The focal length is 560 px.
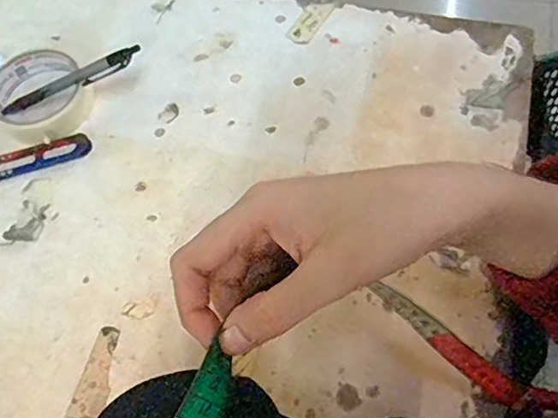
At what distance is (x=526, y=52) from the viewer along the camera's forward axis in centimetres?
48.5

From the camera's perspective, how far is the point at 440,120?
1.523ft

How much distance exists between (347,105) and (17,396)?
0.335 metres

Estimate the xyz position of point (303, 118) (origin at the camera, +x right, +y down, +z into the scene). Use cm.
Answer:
(2.1, -7.7, 47.6)

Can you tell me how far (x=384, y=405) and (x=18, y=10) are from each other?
1.638 ft

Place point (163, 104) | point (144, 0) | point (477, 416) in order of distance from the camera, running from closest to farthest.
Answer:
1. point (477, 416)
2. point (163, 104)
3. point (144, 0)

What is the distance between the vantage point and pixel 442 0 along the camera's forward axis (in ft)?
6.205

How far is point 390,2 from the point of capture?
196.7 centimetres

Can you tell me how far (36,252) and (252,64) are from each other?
0.794 ft

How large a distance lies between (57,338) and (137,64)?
25.1 cm

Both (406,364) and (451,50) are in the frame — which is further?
(451,50)

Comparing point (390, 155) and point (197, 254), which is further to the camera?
point (390, 155)

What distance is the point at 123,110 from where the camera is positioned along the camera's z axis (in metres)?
0.489

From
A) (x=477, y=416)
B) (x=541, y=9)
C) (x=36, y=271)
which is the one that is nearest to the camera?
(x=477, y=416)

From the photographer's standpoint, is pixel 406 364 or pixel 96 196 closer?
pixel 406 364

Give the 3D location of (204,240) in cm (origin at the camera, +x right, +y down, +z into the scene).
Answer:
(-3.1, 1.3, 23.5)

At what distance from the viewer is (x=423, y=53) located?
0.495m

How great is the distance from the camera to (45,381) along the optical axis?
0.395 metres

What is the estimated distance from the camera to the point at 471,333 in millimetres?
390

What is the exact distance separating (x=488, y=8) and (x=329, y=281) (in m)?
1.763

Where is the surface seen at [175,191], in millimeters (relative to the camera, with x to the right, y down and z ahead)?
(-84, -14, 455)

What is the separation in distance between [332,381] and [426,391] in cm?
6.2

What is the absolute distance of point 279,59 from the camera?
1.662 ft
